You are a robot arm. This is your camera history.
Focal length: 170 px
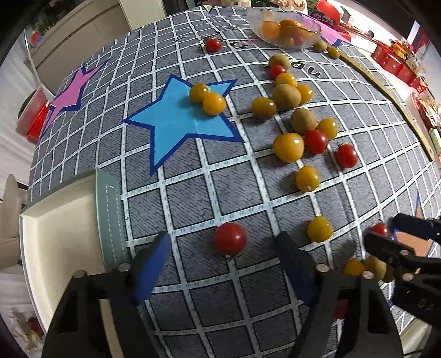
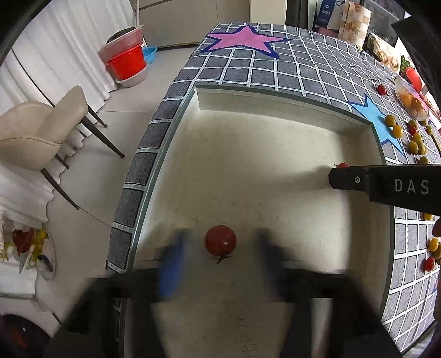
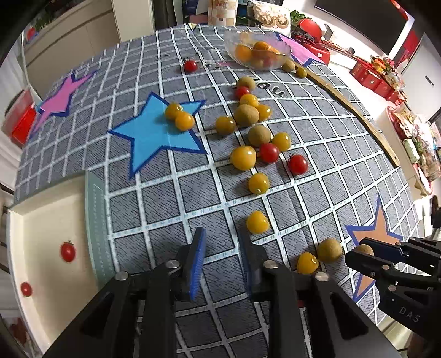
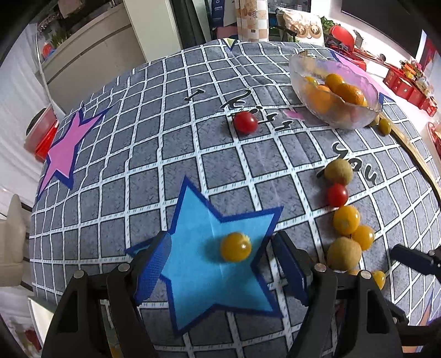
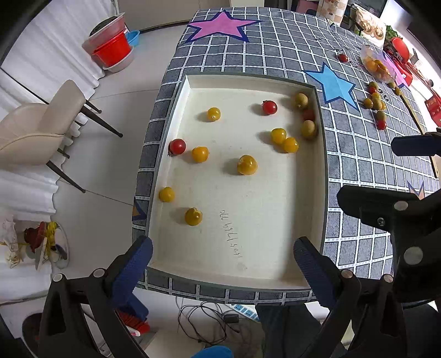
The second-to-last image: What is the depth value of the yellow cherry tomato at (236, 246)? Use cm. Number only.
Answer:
10.5
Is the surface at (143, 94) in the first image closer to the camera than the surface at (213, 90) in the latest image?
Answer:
yes
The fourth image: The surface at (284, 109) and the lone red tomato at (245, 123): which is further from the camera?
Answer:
surface at (284, 109)
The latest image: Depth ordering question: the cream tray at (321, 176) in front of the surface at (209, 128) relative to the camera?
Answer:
yes
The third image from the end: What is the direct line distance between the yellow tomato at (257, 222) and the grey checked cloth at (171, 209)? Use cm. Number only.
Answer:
7.9
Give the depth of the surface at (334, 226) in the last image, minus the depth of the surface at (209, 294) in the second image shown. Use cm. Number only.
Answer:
8.3
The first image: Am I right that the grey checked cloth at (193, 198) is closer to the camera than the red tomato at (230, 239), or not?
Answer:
no
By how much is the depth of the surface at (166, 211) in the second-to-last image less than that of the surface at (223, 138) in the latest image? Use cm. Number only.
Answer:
8.9
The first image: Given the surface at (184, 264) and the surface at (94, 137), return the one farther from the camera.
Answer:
surface at (94, 137)
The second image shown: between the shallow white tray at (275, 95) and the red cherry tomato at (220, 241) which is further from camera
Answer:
shallow white tray
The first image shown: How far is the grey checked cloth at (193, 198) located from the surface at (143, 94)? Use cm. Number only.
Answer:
15.1
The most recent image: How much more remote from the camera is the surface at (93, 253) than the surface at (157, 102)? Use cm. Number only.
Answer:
52.1
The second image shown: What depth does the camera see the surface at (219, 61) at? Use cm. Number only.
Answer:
23.0
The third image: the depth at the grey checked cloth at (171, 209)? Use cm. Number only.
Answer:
15.1
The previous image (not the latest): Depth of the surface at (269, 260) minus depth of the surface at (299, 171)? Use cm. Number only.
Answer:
-2.6
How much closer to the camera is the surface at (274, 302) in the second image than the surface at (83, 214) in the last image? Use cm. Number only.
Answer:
71.6
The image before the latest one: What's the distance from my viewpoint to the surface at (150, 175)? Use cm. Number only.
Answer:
15.5
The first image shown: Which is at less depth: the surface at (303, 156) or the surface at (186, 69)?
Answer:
surface at (303, 156)
